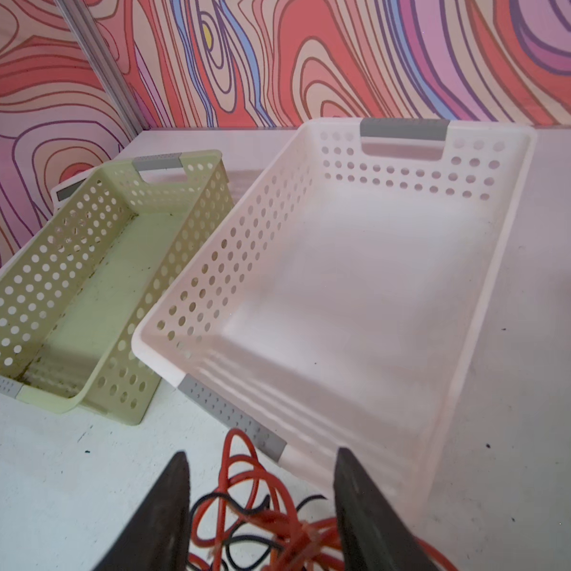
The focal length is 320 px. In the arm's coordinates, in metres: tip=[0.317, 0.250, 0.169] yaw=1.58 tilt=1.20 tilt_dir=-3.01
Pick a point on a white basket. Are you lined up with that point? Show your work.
White basket: at (314, 326)
Going straight down, the gripper lands at: (325, 529)
Offset right in the image ≈ 0.011 m, after correcting for the viewing angle (in raw pixels, the point is left of the landing spot)
Offset up in the image ≈ 0.143 m
Image right, in the arm's axes = (cos(yaw), sin(yaw)) = (cos(1.58), sin(1.58)) = (-0.009, 1.000)
Image up, in the arm's axes = (-sin(yaw), cos(yaw)) = (-1.000, -0.009)
Move = offset right × image right + offset up × image up = 0.011 × (-0.009, 1.000) + 0.143 × (-1.000, -0.009) = (-0.143, 0.010) m
Target = tip + move = (0.317, 0.250) + (-0.143, 0.010) = (0.174, 0.260) m
Length of the move = √((-0.143)² + 0.010²) = 0.143 m
Lined up (within 0.02 m)? 0.143 ≥ 0.02, so no
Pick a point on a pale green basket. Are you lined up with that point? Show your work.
Pale green basket: at (42, 339)
Going straight down, the gripper lands at: (325, 529)
Offset right in the image ≈ -0.319 m
Offset up in the image ≈ 0.188 m
Image right, in the arm's axes = (cos(yaw), sin(yaw)) = (cos(1.58), sin(1.58)) = (-0.009, 1.000)
Image up, in the arm's axes = (-sin(yaw), cos(yaw)) = (-1.000, -0.009)
Move = offset right × image right + offset up × image up = -0.319 × (-0.009, 1.000) + 0.188 × (-1.000, -0.009) = (-0.185, -0.321) m
Target = tip + move = (0.317, 0.250) + (-0.185, -0.321) = (0.132, -0.071) m
Length of the move = √((-0.185)² + (-0.321)²) = 0.370 m
Lined up (within 0.02 m)? 0.370 ≥ 0.02, so no
